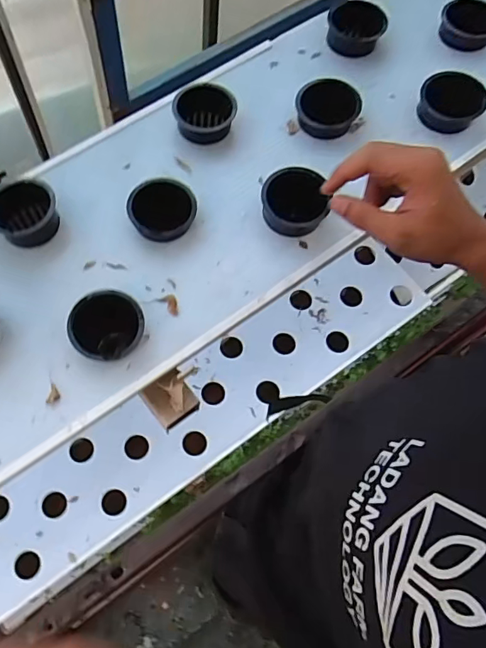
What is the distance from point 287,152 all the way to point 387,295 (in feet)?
2.866

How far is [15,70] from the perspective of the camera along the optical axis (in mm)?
1246

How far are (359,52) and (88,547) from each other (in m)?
1.106

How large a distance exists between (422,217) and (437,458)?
0.205 m

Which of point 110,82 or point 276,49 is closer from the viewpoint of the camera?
point 276,49

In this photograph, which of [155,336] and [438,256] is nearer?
[438,256]

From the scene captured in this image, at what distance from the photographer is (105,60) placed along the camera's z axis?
1.132 metres

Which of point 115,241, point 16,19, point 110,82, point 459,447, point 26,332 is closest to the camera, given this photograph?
point 459,447

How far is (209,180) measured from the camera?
1.911ft

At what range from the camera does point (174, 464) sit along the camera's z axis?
1.184m

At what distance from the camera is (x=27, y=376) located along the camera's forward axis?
0.457m

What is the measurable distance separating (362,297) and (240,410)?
47.7 centimetres

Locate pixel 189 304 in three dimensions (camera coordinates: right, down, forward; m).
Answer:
(-0.060, -0.020, 0.507)

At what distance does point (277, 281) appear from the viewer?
526 millimetres

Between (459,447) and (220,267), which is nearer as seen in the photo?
(459,447)

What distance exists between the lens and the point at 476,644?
0.544 ft

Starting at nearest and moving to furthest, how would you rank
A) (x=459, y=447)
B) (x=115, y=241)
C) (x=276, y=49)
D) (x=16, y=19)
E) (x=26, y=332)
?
1. (x=459, y=447)
2. (x=26, y=332)
3. (x=115, y=241)
4. (x=276, y=49)
5. (x=16, y=19)

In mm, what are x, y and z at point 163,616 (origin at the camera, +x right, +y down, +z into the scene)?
(-220, 795, 1222)

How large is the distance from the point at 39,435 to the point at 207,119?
0.453 metres

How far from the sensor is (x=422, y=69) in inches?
27.04

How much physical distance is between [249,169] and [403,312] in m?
0.920

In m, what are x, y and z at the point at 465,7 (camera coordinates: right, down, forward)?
(0.281, -0.409, 0.686)

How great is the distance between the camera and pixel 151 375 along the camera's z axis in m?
0.475
